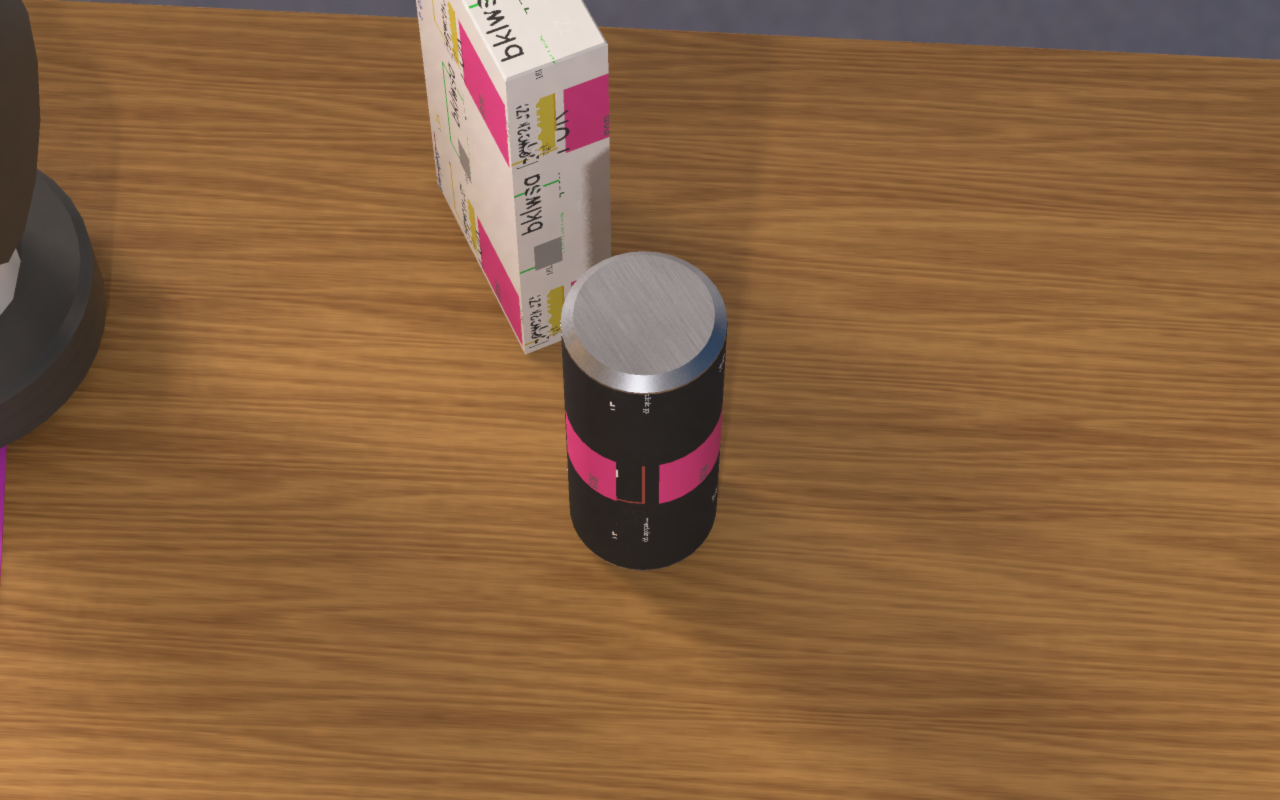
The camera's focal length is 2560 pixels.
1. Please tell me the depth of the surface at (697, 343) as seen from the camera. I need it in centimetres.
80.6 centimeters
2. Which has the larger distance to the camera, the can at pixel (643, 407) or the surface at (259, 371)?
the surface at (259, 371)
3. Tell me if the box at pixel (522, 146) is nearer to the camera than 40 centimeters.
no
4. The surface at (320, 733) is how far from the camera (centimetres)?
88.4 centimeters
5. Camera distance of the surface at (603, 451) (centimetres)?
84.2 centimeters
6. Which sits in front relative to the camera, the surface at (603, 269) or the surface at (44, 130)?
the surface at (603, 269)
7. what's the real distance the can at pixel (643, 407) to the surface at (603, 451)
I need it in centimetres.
3.8 centimeters
